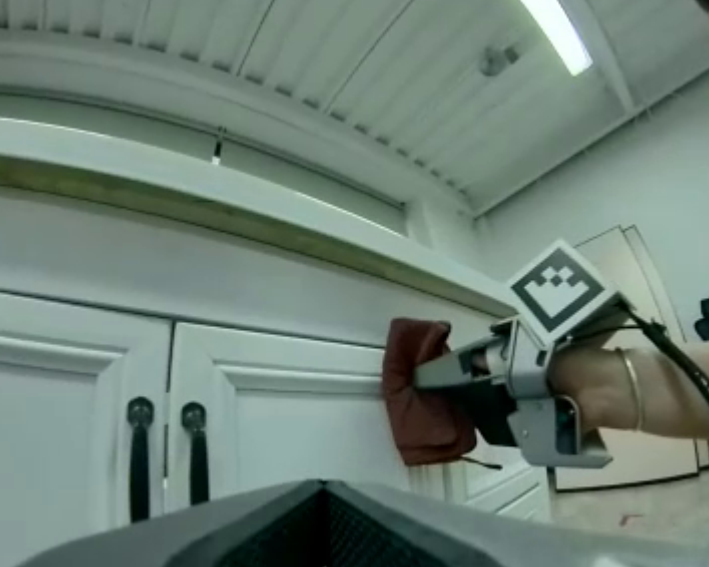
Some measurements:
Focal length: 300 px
**Give me the difference in range between the cloth at (409, 419) and pixel (299, 505), the first being farther.**
About 20.1 centimetres.

**From the camera's point of view, how much farther is pixel (107, 127) than pixel (503, 315)?**
About 89.7 centimetres.

**What's the z-distance of pixel (443, 125) from the camera?**
About 245.8 centimetres.

**Pixel (531, 433) vs pixel (257, 255): is the first one farther from the camera? Yes or no?**
No.

**Determine whether pixel (561, 387) is positioned at a distance of less than 29 centimetres from the camera. Yes or no?**
Yes.

